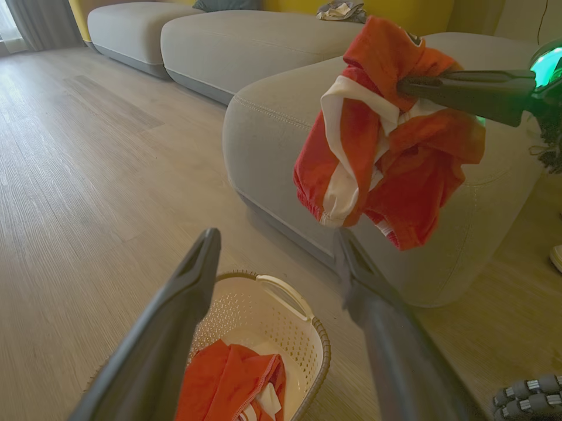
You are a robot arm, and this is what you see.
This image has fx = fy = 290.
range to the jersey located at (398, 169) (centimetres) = 22.9
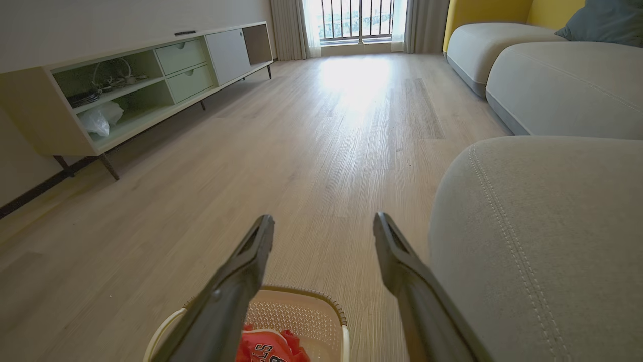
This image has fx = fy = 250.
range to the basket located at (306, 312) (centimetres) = 42.6
